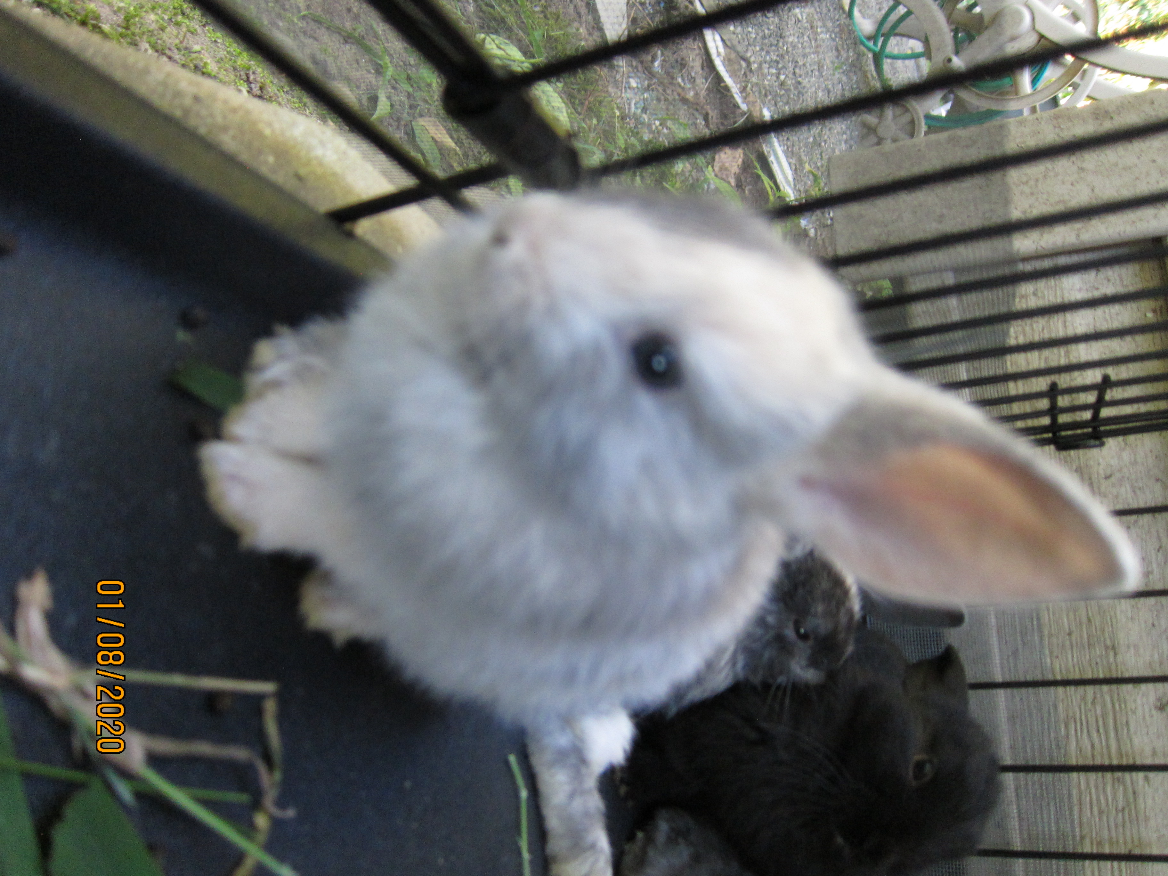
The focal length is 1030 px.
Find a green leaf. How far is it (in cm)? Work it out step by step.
Pixel: (208, 385)
Edge pixels: (172, 371), (242, 397)
Span in the image = sqrt((242 - 172)**2 + (397 - 371)**2) = 75 px
Actual span ~ 2.2 cm
Depth = focal length * actual span / span in the image = 1030 * 2.2 / 75 = 30.2 cm
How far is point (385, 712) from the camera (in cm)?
33.9
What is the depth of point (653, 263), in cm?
23.9
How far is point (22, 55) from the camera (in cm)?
26.5
